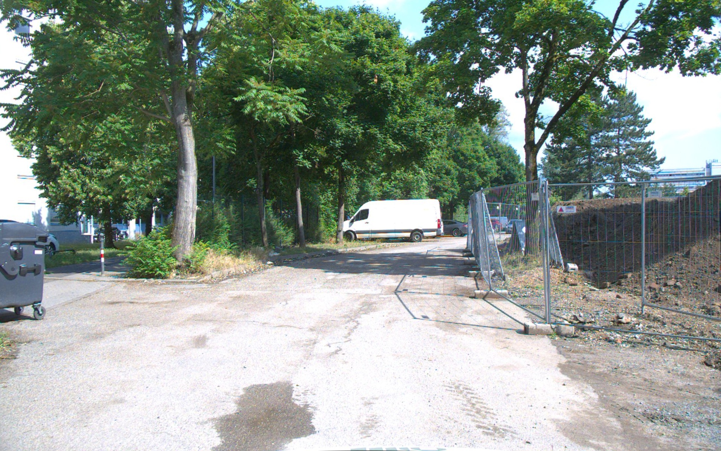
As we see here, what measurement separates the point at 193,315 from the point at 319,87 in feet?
38.1

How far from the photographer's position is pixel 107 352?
712cm

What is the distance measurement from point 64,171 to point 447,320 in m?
25.3

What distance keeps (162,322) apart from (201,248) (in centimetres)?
637

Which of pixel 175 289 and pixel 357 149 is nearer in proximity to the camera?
pixel 175 289

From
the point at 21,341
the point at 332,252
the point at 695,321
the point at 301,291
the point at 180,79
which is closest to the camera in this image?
the point at 21,341

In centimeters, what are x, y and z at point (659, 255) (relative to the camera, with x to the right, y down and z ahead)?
(617, 67, 1274)

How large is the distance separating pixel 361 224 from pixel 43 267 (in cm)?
3051

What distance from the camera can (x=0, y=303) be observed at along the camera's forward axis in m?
7.27

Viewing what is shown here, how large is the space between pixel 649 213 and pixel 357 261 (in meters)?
9.01

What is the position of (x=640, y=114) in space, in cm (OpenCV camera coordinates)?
(3248, -1214, 7194)

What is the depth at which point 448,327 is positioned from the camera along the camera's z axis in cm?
864

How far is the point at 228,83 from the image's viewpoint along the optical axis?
61.9 feet

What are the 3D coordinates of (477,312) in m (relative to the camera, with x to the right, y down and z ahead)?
(1.82, 1.42, 9.91)

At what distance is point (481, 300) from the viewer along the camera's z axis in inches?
439

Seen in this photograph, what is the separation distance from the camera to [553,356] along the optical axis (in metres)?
6.80

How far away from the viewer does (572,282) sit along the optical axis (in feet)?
43.8

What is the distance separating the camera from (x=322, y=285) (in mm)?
13912

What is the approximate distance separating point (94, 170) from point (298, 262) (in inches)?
573

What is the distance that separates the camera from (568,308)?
30.5 feet

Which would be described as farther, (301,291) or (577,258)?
(577,258)

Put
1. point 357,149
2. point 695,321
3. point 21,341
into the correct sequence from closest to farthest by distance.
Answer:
point 21,341 < point 695,321 < point 357,149

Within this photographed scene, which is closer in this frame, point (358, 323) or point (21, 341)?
point (21, 341)
